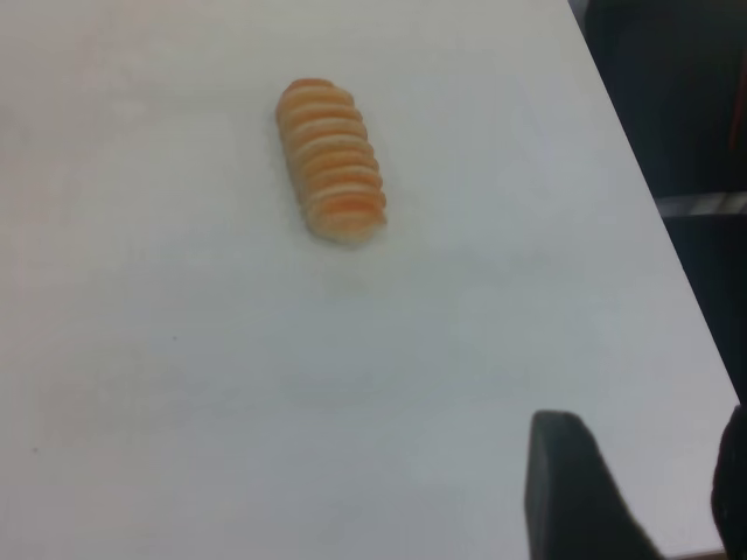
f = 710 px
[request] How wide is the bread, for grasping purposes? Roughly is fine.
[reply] 0.06 metres
